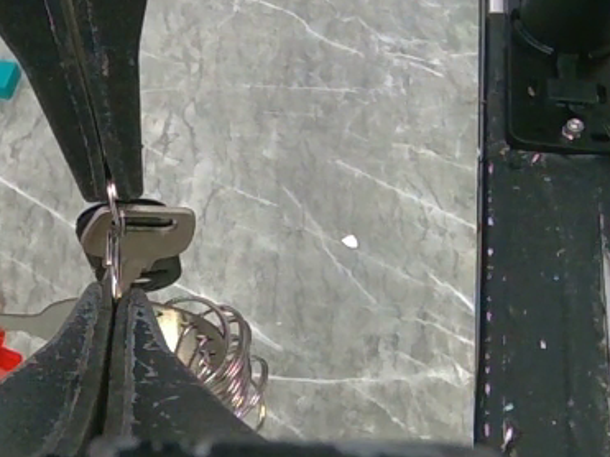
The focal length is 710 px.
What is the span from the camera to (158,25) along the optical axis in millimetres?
525

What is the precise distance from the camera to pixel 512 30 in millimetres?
519

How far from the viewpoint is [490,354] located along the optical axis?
417mm

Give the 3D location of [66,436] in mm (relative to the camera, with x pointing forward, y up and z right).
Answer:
(72, -22, -25)

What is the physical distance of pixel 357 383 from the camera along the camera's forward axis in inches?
15.89

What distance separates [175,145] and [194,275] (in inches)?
3.85

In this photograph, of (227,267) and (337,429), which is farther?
(227,267)

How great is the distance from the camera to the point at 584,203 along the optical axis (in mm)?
466

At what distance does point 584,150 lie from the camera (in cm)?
47.8

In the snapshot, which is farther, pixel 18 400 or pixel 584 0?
pixel 584 0

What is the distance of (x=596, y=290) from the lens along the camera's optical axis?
1.439 feet

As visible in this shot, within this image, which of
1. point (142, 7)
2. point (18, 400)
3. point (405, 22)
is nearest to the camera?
point (18, 400)

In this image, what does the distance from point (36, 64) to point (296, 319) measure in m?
0.325

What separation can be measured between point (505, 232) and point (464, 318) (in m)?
0.062

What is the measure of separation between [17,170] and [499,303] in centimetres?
31.1

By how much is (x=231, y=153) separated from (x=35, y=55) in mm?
369

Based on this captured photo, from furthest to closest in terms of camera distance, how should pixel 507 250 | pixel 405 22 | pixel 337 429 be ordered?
1. pixel 405 22
2. pixel 507 250
3. pixel 337 429

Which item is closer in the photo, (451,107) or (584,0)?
(584,0)

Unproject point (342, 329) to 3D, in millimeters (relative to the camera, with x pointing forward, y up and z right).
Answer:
(418, -57, 19)

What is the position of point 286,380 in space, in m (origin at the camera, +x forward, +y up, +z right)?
(0.400, -0.084, -0.011)

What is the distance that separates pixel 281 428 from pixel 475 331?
123 mm

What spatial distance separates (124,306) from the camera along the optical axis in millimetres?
127

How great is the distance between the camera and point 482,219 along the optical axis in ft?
1.518
